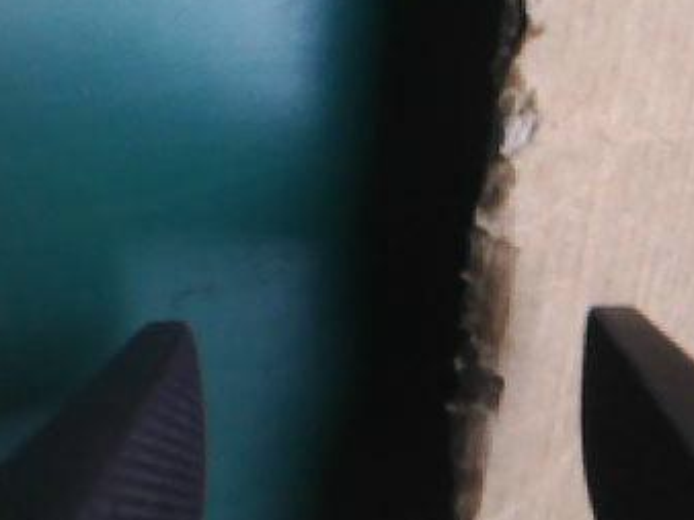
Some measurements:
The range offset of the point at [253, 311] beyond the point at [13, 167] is 0.03 meters.
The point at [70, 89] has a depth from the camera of 0.11 meters.
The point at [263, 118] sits 0.13 meters from the camera.
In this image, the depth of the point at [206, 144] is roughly 0.12 meters.
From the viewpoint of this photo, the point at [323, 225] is 0.14 meters away.
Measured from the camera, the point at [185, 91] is 0.12 meters away.
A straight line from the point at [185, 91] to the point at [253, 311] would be 0.04 meters long.
